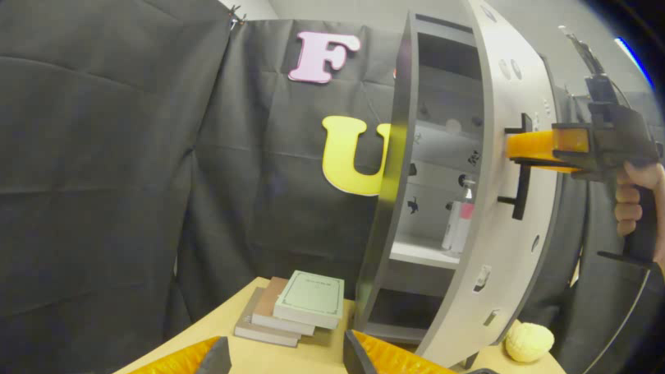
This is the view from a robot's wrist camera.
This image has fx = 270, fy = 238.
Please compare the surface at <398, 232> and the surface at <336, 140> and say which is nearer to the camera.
The surface at <398, 232> is closest.
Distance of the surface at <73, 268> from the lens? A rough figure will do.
Maybe 46 cm.
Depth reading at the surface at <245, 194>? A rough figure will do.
Estimated at 102 cm.
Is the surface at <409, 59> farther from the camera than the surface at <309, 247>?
Nope
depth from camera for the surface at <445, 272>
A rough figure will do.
I'd say 78 cm.
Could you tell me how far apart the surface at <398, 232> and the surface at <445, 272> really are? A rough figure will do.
My estimate is 23 cm.
